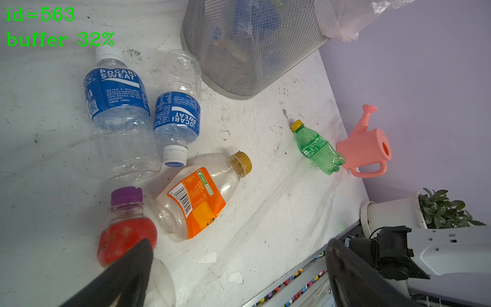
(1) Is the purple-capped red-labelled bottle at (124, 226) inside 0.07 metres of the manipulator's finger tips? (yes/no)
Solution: No.
